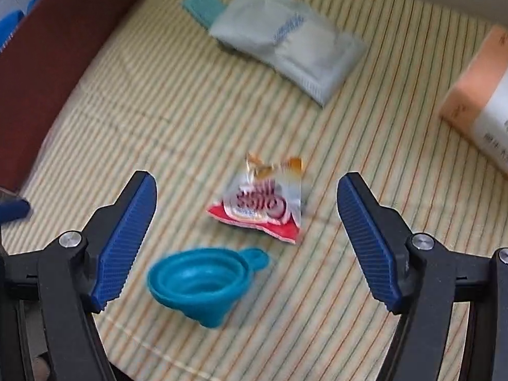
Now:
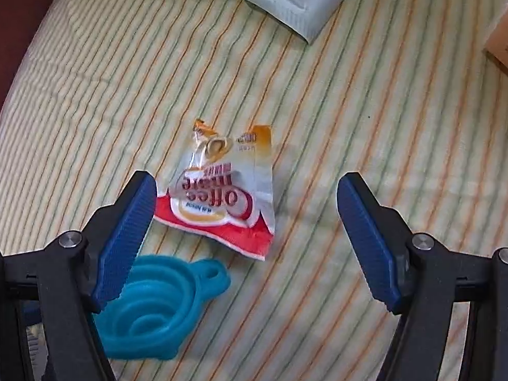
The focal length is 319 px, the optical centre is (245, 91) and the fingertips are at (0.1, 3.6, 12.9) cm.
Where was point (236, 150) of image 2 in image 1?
[280, 172]
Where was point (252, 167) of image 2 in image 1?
[288, 184]
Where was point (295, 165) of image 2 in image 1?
[312, 185]
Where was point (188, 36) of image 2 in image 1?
[236, 94]
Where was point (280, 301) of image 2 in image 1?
[302, 274]
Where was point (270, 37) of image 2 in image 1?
[296, 101]
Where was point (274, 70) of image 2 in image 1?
[299, 123]
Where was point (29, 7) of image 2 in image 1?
[81, 47]
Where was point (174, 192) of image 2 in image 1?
[228, 201]
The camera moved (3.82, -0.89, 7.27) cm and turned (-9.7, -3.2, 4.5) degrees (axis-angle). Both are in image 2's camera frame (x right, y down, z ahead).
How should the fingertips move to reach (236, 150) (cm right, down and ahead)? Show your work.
In image 1: (280, 172)
Lens distortion: small
Corrected for the turn = (280, 172) rotated by (9.7, 3.2, -4.5) degrees = (301, 113)
Shift in x = 301 - 236 = 65 px
Pixels from centre = 301 - 245 = 56 px
Depth = (focal length * move right - pixels from centre * move ahead) / shift = (319 * 3.82 - 56 * 7.27) / 65 = (1218.58 - 407.12) / 65 = 811.46 / 65 = 12.5 cm
Right of the camera = (x - centre x) * depth / focal length = (236 - 245) * 12.5 / 319 = -0.4 cm
Down from the camera = (y - centre y) * depth / focal length = (150 - 91) * 12.5 / 319 = 2.3 cm
Offset = (right, down, depth) - fingertips = (-0.4, 2.3, 12.5) - (0.1, 3.6, 12.9) = (-0.5, -1.3, -0.4) cm
Between the fingers? maybe
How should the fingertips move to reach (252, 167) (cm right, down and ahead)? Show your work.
In image 1: (288, 184)
Lens distortion: small
Corrected for the turn = (288, 184) rotated by (9.7, 3.2, -4.5) degrees = (310, 124)
Shift in x = 310 - 252 = 58 px
Pixels from centre = 310 - 245 = 65 px
Depth = (focal length * move right - pixels from centre * move ahead) / shift = (319 * 3.82 - 65 * 7.27) / 58 = (1218.58 - 472.55) / 58 = 746.03 / 58 = 12.9 cm
Right of the camera = (x - centre x) * depth / focal length = (252 - 245) * 12.9 / 319 = 0.3 cm
Down from the camera = (y - centre y) * depth / focal length = (167 - 91) * 12.9 / 319 = 3.1 cm
Offset = (right, down, depth) - fingertips = (0.3, 3.1, 12.9) - (0.1, 3.6, 12.9) = (0.2, -0.5, 0.0) cm
Between the fingers? yes
